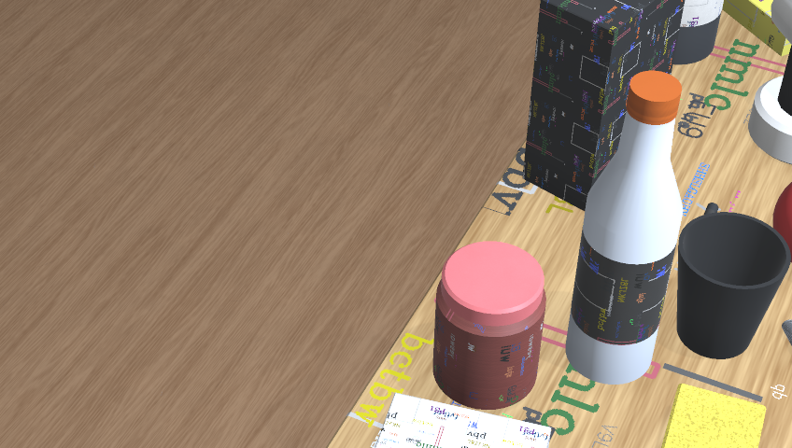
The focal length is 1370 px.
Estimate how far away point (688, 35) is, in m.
1.178
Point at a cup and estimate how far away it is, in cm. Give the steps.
Position in the image: (730, 259)
Opposite edges: (731, 357), (735, 212)
Size in pixels = sqrt((735 - 731)^2 + (357 - 212)^2) = 145 px
Real size: about 10.0 cm
Depth = focal length * real size / size in pixels = 1370 * 10.0 / 145 = 94.5 cm
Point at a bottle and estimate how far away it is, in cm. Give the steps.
Position in the image: (628, 241)
Opposite edges: (584, 217), (677, 236)
Size in pixels = sqrt((677 - 584)^2 + (236 - 217)^2) = 95 px
Real size: about 5.9 cm
Depth = focal length * real size / size in pixels = 1370 * 5.9 / 95 = 85.1 cm
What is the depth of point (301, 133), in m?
2.380
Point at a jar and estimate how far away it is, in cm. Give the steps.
Position in the image: (488, 325)
Opposite edges: (483, 409), (495, 242)
Size in pixels = sqrt((495 - 483)^2 + (409 - 242)^2) = 167 px
Real size: about 11.2 cm
Depth = focal length * real size / size in pixels = 1370 * 11.2 / 167 = 91.9 cm
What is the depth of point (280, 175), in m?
2.298
